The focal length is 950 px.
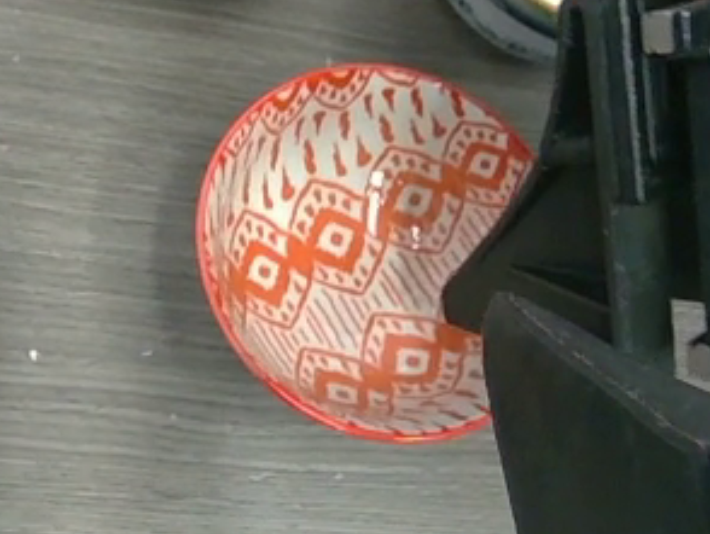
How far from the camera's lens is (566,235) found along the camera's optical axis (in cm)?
25.8

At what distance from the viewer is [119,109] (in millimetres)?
329

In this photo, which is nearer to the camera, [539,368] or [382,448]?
[539,368]

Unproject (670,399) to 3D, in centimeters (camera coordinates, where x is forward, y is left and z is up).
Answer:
(10.5, -3.3, -1.4)

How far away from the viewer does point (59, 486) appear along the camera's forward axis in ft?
0.945

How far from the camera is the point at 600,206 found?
0.809 feet

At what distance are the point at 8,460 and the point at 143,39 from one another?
0.157 metres

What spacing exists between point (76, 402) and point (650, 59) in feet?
0.640

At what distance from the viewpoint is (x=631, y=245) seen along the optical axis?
229 millimetres

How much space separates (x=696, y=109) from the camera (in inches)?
8.48

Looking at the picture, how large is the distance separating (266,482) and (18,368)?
88mm

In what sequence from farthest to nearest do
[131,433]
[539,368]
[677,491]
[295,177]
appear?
[295,177], [131,433], [539,368], [677,491]

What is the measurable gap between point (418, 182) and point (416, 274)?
32mm

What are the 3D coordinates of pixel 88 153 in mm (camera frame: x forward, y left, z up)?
(320, 93, 39)

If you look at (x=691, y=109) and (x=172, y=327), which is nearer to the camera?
(x=691, y=109)

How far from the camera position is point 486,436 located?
339 millimetres

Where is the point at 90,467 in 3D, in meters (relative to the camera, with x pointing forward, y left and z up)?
(0.293, 0.083, -0.063)

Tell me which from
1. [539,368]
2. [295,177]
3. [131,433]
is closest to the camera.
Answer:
[539,368]

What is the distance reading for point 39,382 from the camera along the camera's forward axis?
0.966 feet

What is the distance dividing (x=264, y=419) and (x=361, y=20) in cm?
16.1

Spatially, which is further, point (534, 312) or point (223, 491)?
point (223, 491)

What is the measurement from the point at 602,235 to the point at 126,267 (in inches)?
6.05

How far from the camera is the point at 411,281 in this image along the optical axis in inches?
13.10
